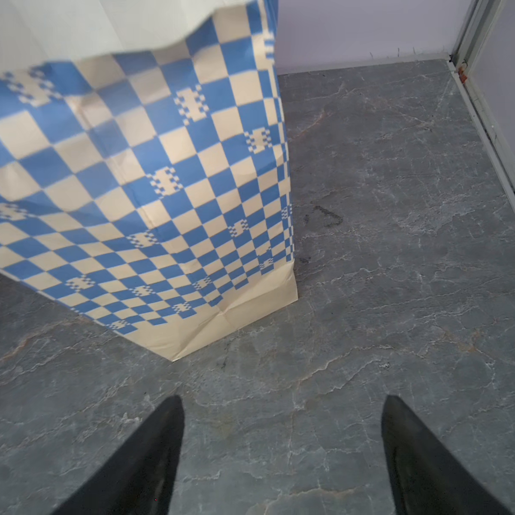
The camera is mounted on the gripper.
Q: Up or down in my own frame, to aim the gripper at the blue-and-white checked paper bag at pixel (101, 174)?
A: up
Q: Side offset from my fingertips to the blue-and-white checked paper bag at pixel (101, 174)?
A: 0.071m to the left
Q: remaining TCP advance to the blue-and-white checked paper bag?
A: 0.056m
